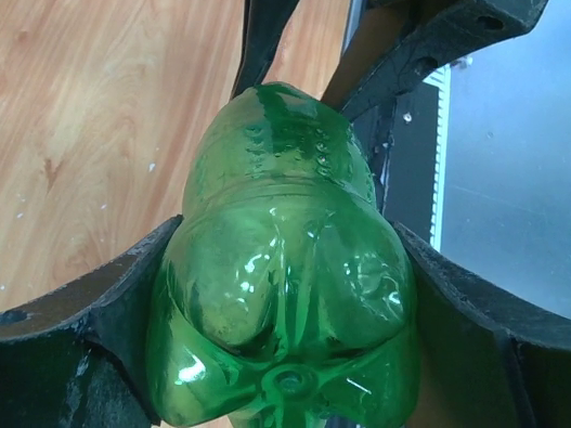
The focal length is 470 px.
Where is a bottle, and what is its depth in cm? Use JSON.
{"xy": [283, 349], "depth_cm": 8.6}
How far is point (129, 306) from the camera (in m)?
0.09
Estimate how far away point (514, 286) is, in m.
0.46
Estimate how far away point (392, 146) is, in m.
0.46
